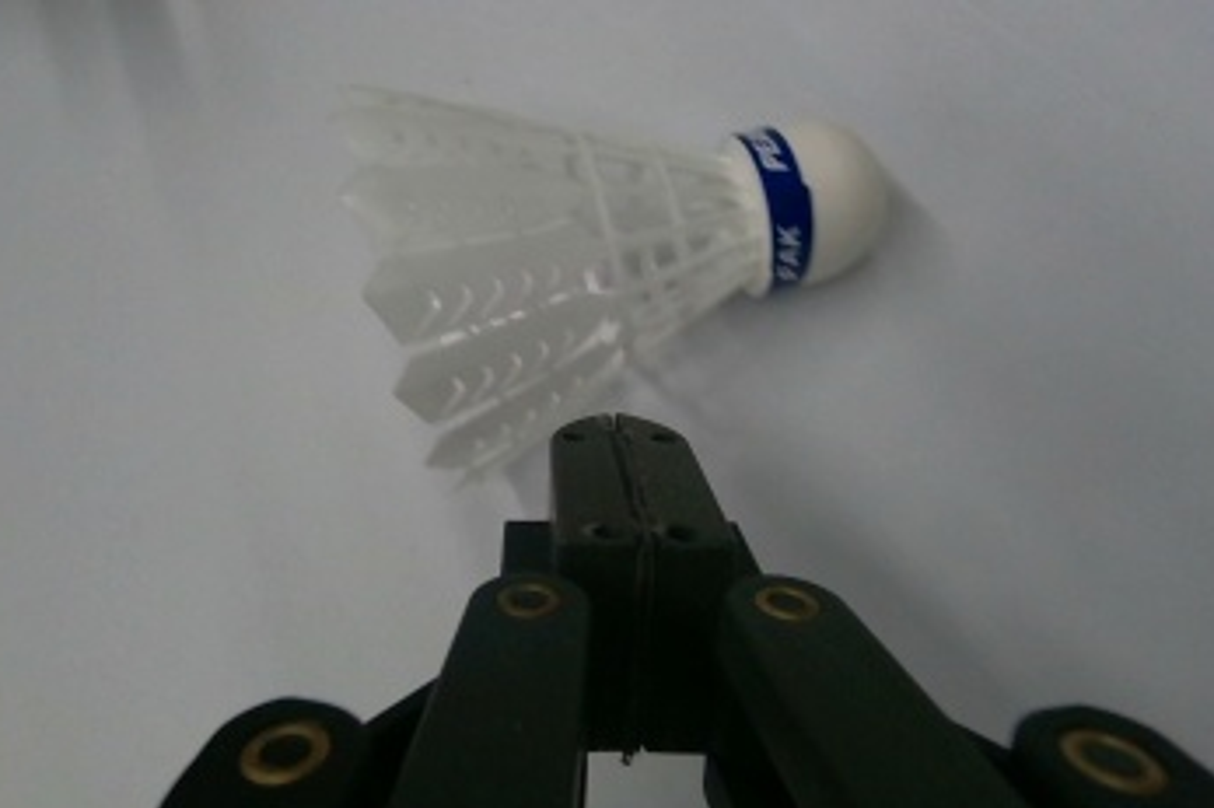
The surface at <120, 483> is 0 millimeters above the work surface.
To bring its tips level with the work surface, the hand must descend 20 millimeters.
